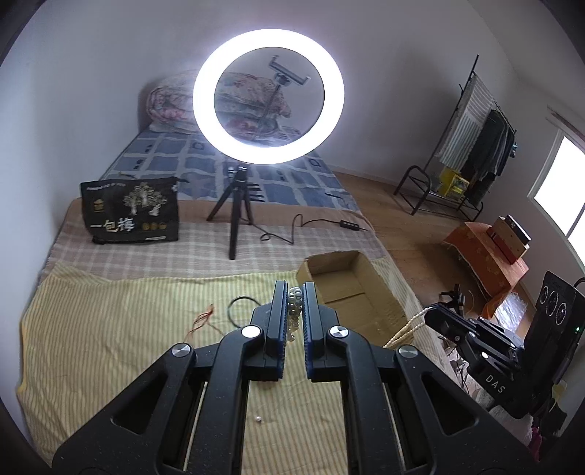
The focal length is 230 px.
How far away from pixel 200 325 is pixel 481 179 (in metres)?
2.50

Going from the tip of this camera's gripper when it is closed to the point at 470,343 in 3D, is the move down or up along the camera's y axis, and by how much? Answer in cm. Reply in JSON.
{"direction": "down", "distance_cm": 5.6}

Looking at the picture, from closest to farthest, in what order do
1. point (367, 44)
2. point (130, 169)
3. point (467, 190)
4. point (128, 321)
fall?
point (128, 321)
point (130, 169)
point (367, 44)
point (467, 190)

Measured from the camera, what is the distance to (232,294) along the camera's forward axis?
419 millimetres

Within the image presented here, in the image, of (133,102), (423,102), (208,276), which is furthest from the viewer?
(423,102)

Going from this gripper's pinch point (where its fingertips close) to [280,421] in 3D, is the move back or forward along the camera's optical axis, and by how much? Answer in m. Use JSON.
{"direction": "forward", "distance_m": 0.130}

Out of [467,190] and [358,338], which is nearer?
[358,338]

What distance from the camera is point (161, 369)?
51 mm

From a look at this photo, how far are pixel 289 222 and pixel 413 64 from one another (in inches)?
73.10

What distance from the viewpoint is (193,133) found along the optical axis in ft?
3.23

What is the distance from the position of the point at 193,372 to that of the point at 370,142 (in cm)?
209.7

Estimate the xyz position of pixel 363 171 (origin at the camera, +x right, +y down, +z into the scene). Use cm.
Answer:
(67.5, -56.8, 204.3)

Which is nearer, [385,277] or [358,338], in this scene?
[358,338]

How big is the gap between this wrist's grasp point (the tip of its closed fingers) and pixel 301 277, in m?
0.34

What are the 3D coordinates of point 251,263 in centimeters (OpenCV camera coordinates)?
(-9.5, 7.3, 49.5)

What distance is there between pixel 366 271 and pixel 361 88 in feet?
5.17

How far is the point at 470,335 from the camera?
0.13 m

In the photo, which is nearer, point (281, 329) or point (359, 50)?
point (281, 329)

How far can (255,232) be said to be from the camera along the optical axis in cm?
57.8

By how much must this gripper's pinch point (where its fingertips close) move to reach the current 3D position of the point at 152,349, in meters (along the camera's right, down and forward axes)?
(-0.232, 0.162, 0.150)

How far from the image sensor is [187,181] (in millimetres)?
671

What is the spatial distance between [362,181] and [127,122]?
6.205ft

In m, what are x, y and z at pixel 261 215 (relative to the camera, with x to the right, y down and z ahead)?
(-0.089, -0.042, 0.636)

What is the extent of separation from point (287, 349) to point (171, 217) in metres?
0.36

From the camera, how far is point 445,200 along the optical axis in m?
2.39

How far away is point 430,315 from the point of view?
160mm

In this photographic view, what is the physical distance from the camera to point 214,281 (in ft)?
1.40
